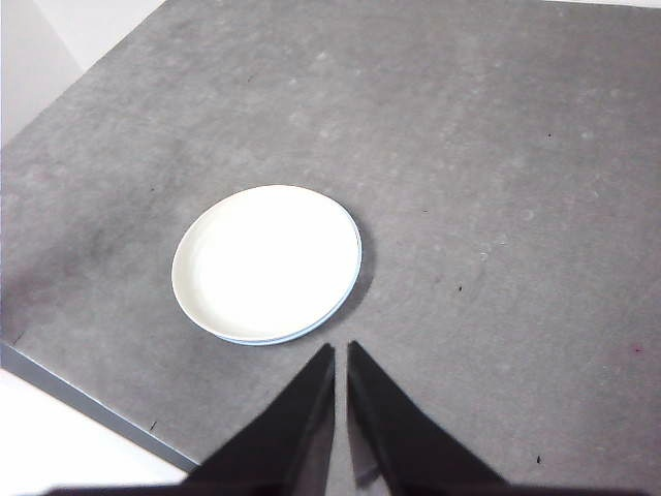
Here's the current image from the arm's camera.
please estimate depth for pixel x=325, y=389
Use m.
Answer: 0.097 m, roughly.
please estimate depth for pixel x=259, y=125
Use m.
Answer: 0.670 m, roughly.
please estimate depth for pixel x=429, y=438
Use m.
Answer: 0.077 m, roughly.
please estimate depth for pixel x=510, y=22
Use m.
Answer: 0.698 m, roughly.
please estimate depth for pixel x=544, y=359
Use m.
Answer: 0.417 m, roughly.
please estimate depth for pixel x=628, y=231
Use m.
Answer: 0.472 m, roughly.
